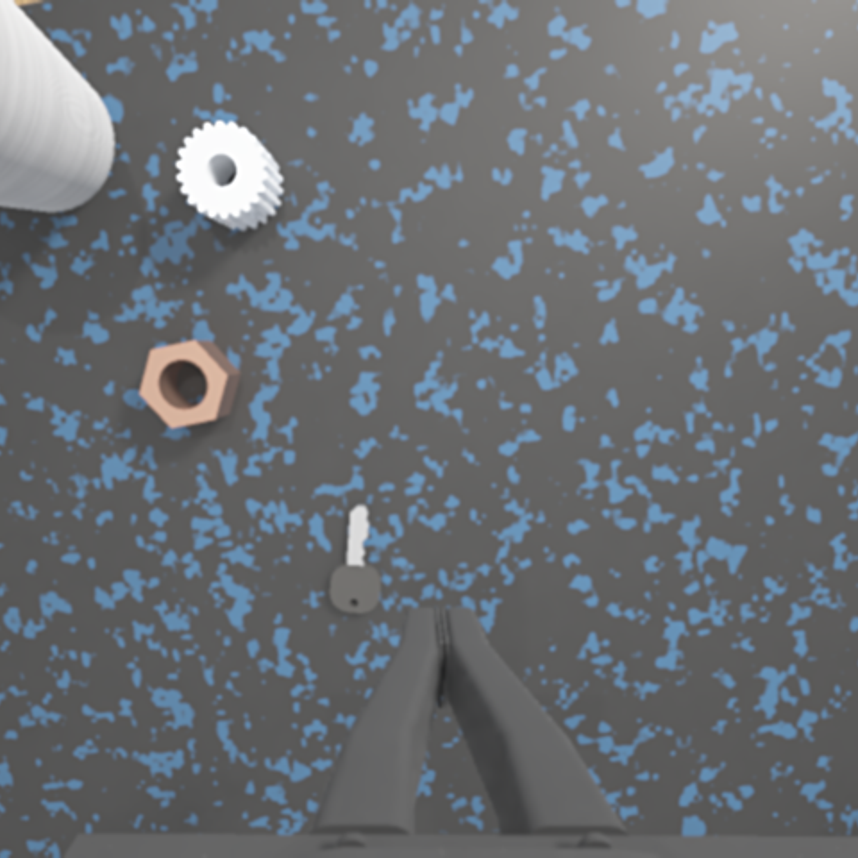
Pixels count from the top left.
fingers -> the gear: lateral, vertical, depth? 3.2 in to the left, 5.8 in up, 3.5 in forward
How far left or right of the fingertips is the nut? 4.3 in to the left
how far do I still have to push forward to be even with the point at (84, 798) Approx. 3.9 in
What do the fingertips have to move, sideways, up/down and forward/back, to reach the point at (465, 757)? 0.7 in to the right, 4.4 in down, 3.6 in forward
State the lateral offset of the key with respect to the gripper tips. 1.2 in to the left
